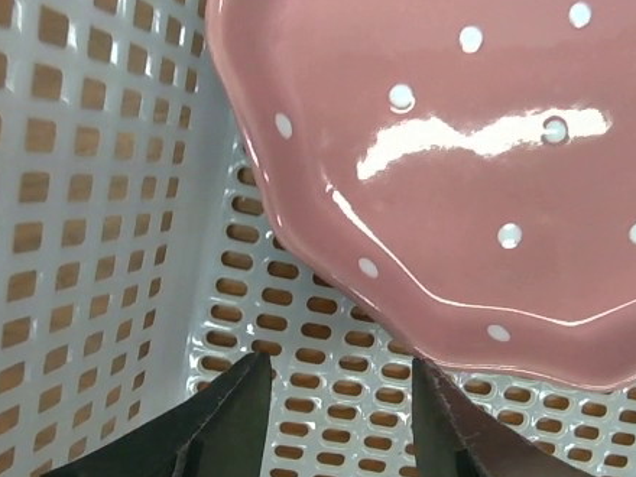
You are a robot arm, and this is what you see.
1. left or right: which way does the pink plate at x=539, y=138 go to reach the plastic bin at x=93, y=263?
left
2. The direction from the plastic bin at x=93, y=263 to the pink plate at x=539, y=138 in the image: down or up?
up
